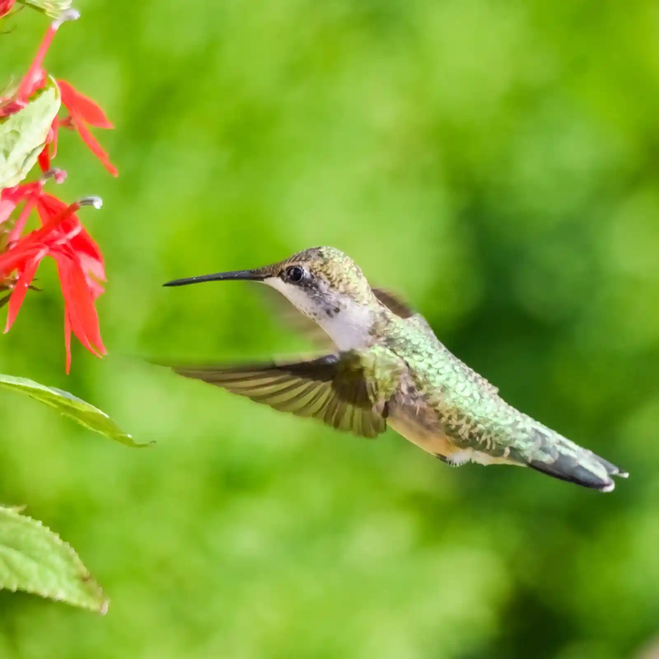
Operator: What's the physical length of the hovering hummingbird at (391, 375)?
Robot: close to 8.2 cm
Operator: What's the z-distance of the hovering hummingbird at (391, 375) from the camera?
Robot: Maybe 23.8 cm.
